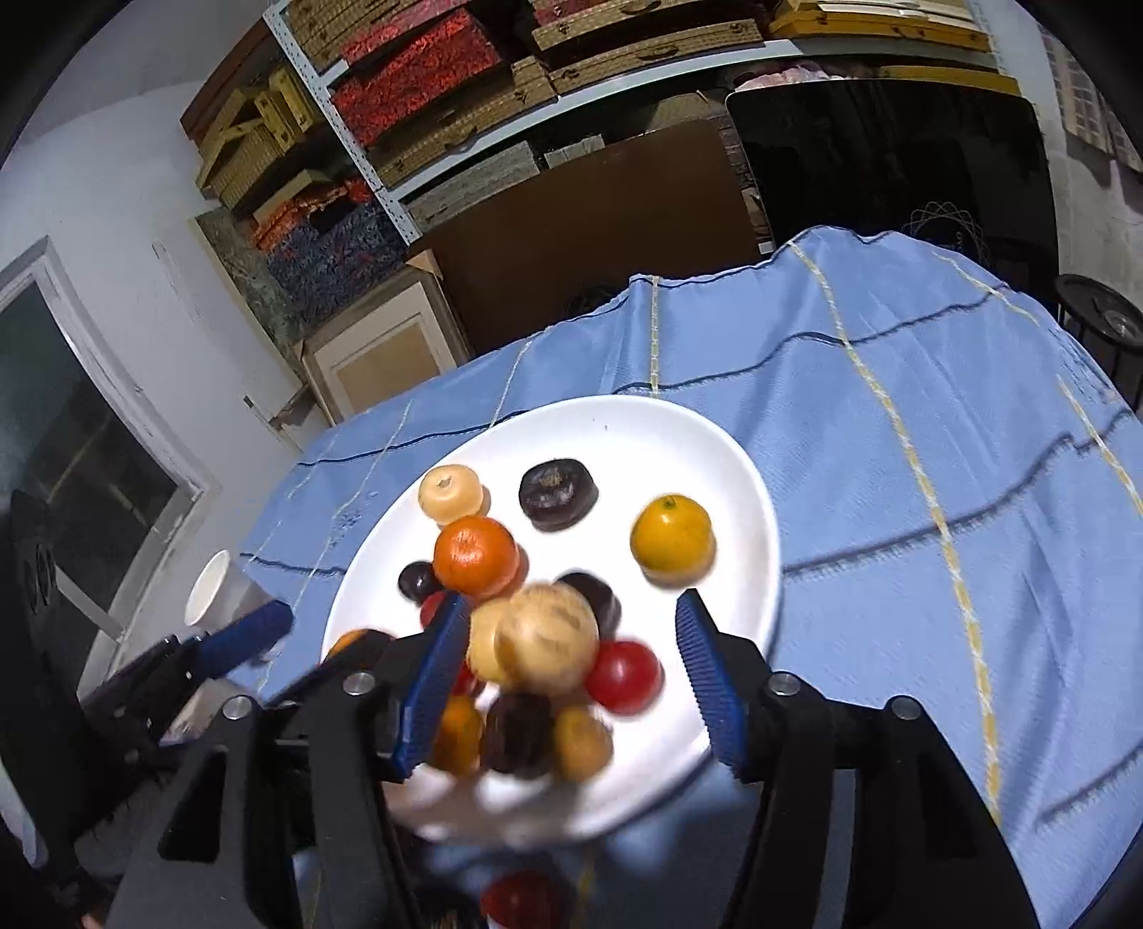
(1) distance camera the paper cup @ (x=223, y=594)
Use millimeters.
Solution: 251 mm.
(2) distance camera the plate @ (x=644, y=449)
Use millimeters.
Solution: 251 mm.
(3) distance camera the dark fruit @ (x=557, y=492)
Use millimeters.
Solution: 239 mm.
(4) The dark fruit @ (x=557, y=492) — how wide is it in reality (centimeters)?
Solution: 4.2 cm.
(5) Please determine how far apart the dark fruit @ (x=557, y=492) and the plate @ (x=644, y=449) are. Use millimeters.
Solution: 56 mm.
